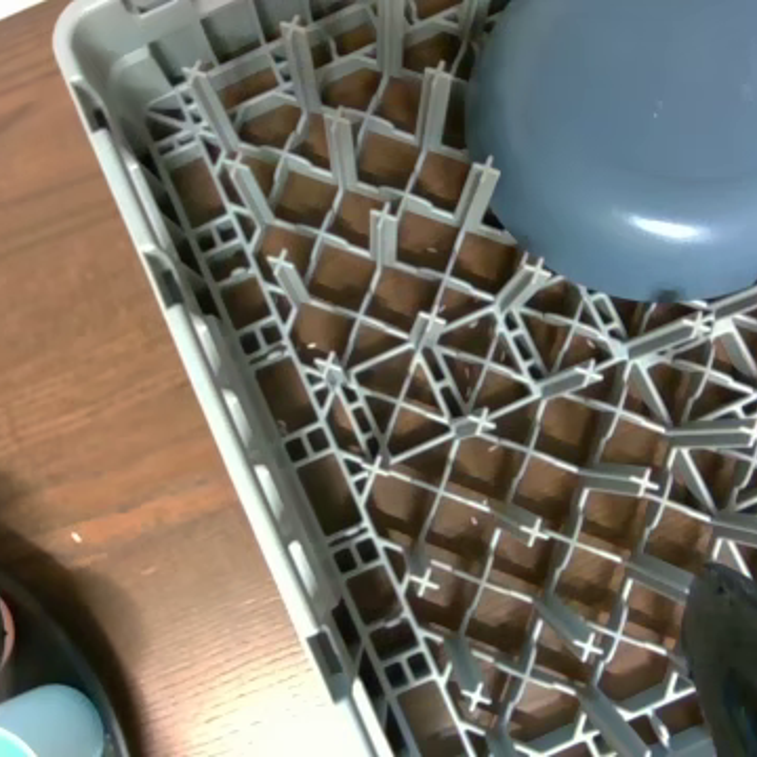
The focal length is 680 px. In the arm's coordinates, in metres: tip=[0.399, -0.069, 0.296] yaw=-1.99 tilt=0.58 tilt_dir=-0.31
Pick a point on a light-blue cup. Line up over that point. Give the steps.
Light-blue cup: pixel (45, 724)
Spot straight below the gripper: (373, 512)
Error right in the image ~ -0.158 m
Error up in the image ~ -0.102 m
Image right, in the arm's axes = (cos(yaw), sin(yaw)) = (cos(-1.99), sin(-1.99)) = (-0.407, -0.913)
Image up, in the arm's axes = (-sin(yaw), cos(yaw)) = (0.913, -0.407)
Move = error right * image right + error up * image up = -0.158 * (-0.407, -0.913) + (-0.102) * (0.913, -0.407) = (-0.029, 0.186) m
New position = tip + move = (0.399, -0.069) + (-0.029, 0.186) = (0.370, 0.117) m
Length of the move = sqrt((-0.029)**2 + 0.186**2) = 0.188 m
Lined up before moving (within 0.02 m)? 0.188 >= 0.02, so no
